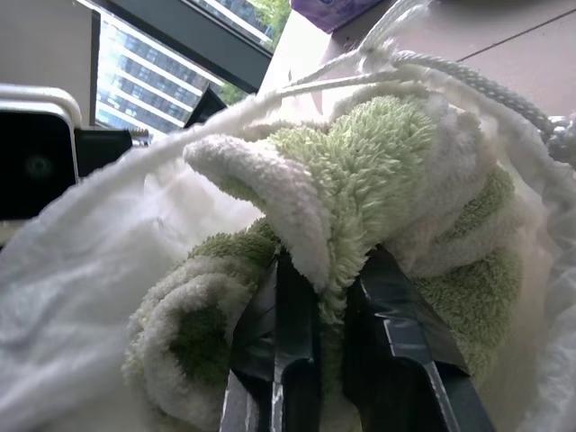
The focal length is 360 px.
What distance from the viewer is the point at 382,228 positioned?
6.9 centimetres

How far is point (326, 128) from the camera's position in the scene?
8.8cm

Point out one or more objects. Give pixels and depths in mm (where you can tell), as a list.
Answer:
- towel [361, 179]: 71 mm
- drawstring bag [99, 269]

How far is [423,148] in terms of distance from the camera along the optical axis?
75 millimetres

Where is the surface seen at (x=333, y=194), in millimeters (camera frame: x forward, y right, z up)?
(68, 9, 4)

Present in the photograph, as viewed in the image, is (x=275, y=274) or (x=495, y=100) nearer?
(x=275, y=274)

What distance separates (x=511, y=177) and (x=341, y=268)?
0.197 ft

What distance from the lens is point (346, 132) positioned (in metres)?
0.080

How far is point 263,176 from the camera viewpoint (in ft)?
0.215

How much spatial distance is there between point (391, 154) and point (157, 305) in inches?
2.28

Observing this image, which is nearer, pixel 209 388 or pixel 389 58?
pixel 209 388

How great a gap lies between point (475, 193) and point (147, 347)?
8.2cm

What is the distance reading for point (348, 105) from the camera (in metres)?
0.092

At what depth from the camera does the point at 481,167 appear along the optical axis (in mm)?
84

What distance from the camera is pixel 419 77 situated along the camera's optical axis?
95mm

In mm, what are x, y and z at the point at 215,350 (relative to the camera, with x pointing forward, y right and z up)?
(73, -14, -28)
